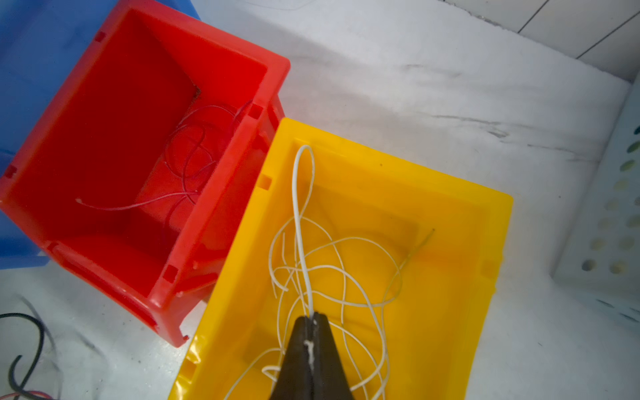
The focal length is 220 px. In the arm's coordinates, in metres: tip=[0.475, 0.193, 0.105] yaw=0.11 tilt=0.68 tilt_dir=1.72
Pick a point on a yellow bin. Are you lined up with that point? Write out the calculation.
Yellow bin: pixel (450, 194)
Going straight down, the gripper lands at: (315, 294)
Offset right in the image ≈ 0.066 m
Offset up in the image ≈ 0.055 m
Image right, in the arm's axes = (cos(yaw), sin(yaw)) = (cos(0.11), sin(0.11)) = (0.994, 0.110)
Image up, in the arm's axes = (-sin(yaw), cos(yaw)) = (-0.110, 0.994)
Move = offset right * image right + offset up * image up = 0.066 * (0.994, 0.110) + 0.055 * (-0.110, 0.994) = (0.060, 0.062) m
Goal = tip + move = (0.475, 0.193) + (0.060, 0.062) = (0.535, 0.255) m
Length of the move = sqrt(0.060^2 + 0.062^2) = 0.086 m
Lined up (within 0.02 m)? 0.086 >= 0.02, so no
